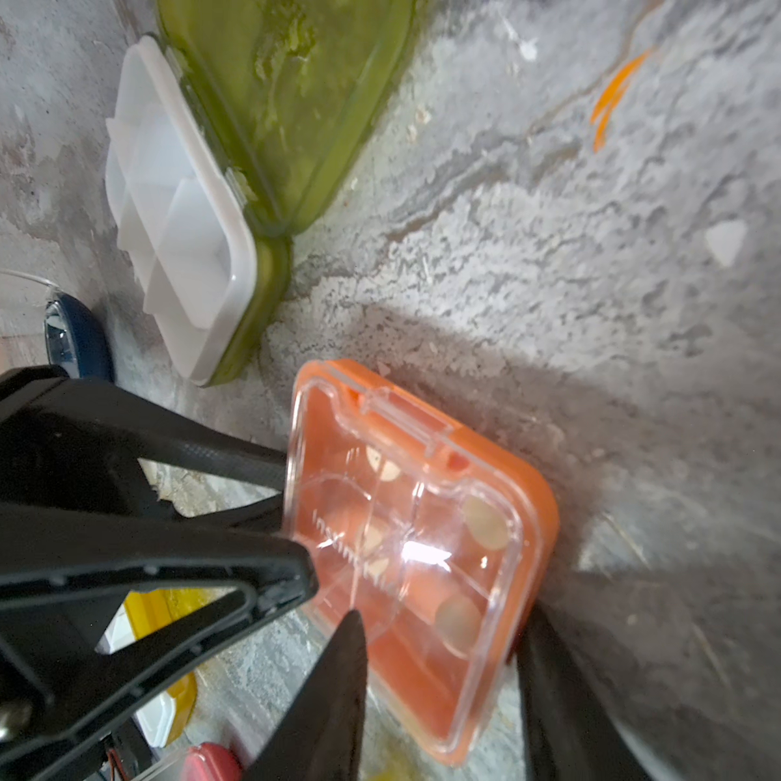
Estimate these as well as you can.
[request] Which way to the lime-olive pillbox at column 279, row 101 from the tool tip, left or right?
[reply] Pretty sure it's left.
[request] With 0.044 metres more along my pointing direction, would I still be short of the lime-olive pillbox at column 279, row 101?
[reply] yes
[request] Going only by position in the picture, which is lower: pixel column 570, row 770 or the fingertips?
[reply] Pixel column 570, row 770 is lower in the picture.
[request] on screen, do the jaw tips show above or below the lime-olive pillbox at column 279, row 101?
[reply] The jaw tips appear below the lime-olive pillbox at column 279, row 101 in the photo.
